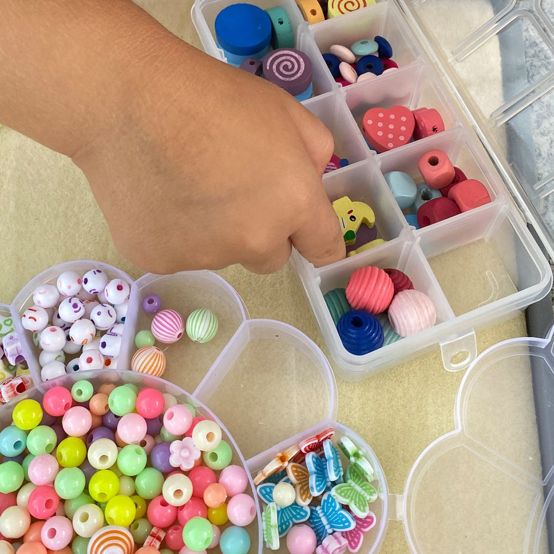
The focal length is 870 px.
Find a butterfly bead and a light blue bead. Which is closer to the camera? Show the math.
Butterfly bead: pixel (355, 492), depth ≈ 24.2 cm
Light blue bead: pixel (401, 188), depth ≈ 27.9 cm
Comparison: 24.2 < 27.9
Closer to the camera: butterfly bead
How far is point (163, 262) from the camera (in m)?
0.210
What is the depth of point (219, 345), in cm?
27.6
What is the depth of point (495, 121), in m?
0.285
